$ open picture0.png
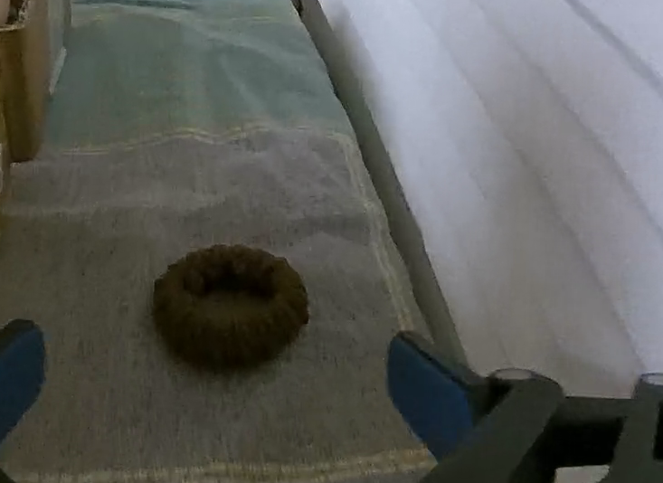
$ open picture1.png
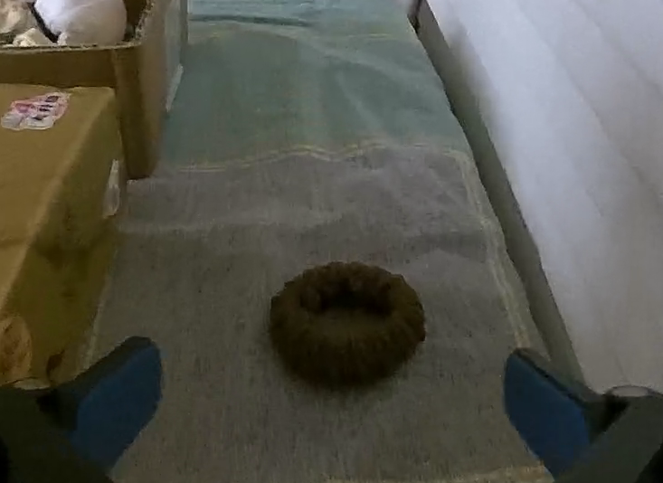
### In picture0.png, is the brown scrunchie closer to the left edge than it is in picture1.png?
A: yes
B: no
A

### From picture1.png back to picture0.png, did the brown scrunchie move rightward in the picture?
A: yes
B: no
B

